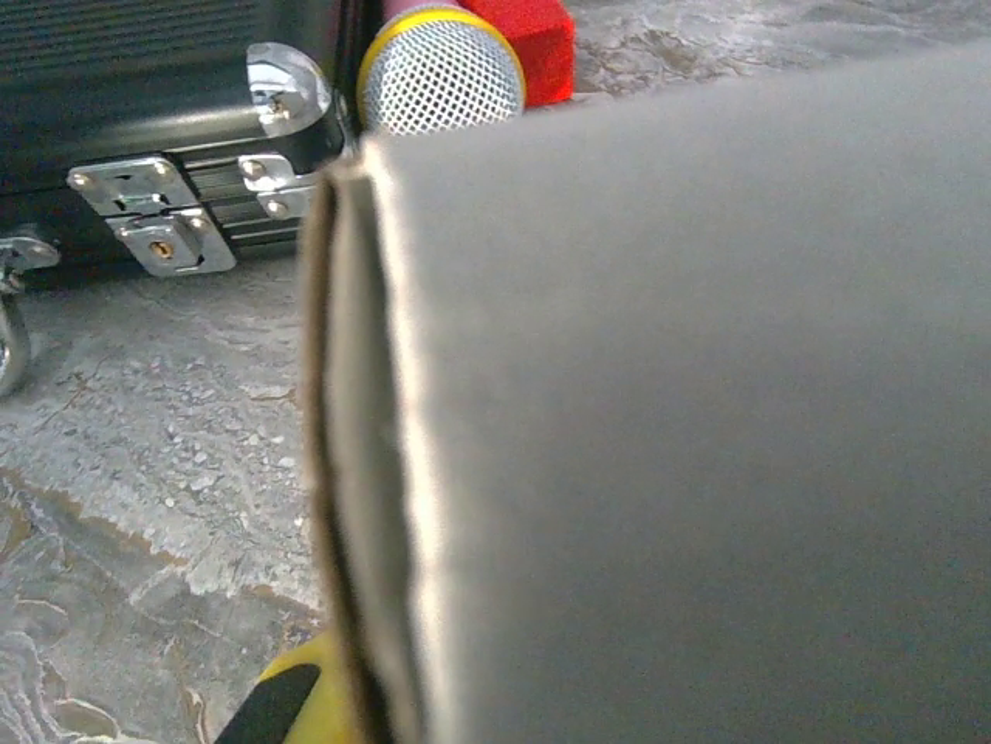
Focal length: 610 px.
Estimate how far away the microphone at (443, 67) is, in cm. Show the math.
True size: about 4.7 cm
Edges: (361, 67), (521, 67)
Apparent size = 521 - 361 = 160 px
Distance = focal length * true size / apparent size = 610 * 4.7 / 160 = 17.9 cm
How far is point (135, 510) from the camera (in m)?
0.16
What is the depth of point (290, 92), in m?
0.14
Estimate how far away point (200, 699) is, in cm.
13.2
